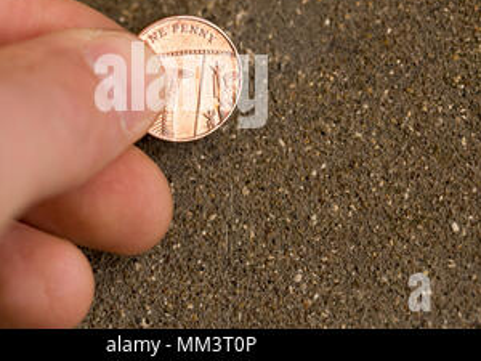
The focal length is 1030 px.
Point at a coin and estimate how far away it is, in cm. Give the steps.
Location: (194, 76)
Edges: (189, 16), (199, 137)
Size in the image = √((199 − 189)² + (137 − 16)²) = 121 px
True size ≈ 2.0 cm
Depth = focal length × true size / size in the image = 1030 × 2.0 / 121 = 17.0 cm
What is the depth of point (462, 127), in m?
0.169
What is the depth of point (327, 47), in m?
0.173
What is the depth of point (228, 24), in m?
0.175
